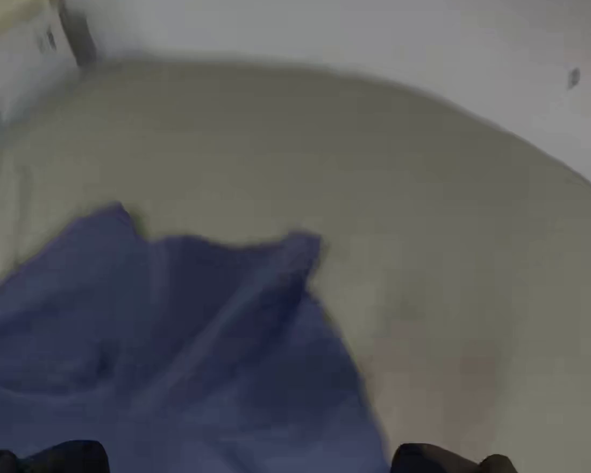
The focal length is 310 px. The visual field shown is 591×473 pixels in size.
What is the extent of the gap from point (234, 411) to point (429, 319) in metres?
0.16

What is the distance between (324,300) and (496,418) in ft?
0.55

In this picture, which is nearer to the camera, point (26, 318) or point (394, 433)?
point (394, 433)

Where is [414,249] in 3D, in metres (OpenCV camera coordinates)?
(0.106, 0.009, 0.263)

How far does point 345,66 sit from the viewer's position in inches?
20.76

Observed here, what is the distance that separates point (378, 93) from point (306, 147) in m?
0.21

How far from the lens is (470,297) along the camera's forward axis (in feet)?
0.78

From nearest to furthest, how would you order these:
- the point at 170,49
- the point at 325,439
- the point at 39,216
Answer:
the point at 325,439 → the point at 39,216 → the point at 170,49

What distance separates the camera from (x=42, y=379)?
17.0 centimetres

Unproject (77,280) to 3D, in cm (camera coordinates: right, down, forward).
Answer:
(-19.8, 3.2, 23.0)

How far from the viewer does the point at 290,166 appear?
0.32 meters

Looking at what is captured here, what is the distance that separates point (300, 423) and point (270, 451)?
0.03m

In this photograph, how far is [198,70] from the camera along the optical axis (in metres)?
0.52

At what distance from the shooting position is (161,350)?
0.19 meters

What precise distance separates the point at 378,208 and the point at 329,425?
19.9cm

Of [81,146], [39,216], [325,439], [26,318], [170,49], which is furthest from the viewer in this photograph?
[170,49]

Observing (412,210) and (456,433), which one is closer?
(456,433)

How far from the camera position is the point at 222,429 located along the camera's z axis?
0.17 meters

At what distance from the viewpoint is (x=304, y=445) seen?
16.4 centimetres

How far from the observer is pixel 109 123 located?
40.2 centimetres

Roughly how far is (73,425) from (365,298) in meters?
0.25

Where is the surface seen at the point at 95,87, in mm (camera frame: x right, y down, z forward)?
(-395, -339, 514)

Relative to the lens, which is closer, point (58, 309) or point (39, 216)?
point (58, 309)
